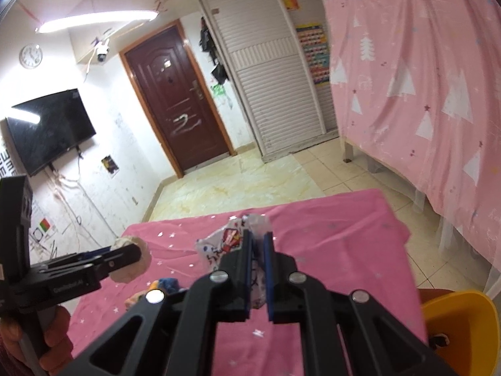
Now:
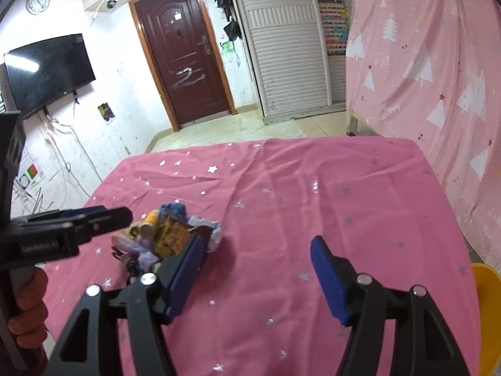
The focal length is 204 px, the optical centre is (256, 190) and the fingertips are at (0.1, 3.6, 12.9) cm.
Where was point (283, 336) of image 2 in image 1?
[242, 374]
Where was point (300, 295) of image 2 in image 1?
[254, 347]
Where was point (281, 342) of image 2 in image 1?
out of view
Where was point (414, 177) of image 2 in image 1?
[371, 236]
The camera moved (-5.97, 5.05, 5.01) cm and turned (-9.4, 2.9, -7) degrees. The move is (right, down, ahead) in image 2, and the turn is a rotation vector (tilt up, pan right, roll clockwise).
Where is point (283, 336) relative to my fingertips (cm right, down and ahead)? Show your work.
In image 1: (242, 374)
Lens distortion: too large to triangulate
Estimated depth ~ 11.3 cm
Right of the camera ~ 1.9 cm
Down from the camera ~ 10.0 cm
From the fingertips = (right, down, depth) - fingertips = (1.9, 10.0, 11.3) - (0.1, 3.6, 12.9) = (1.8, 6.4, -1.6) cm
Between the fingers? no
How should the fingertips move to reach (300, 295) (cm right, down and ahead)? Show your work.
In image 1: (254, 347)
Lens distortion: too large to triangulate
Estimated depth ~ 13.4 cm
Right of the camera ~ 3.2 cm
Down from the camera ~ 7.7 cm
From the fingertips = (right, down, depth) - fingertips = (3.2, 7.7, 13.4) - (0.1, 3.6, 12.9) = (3.1, 4.1, 0.5) cm
Between the fingers? no
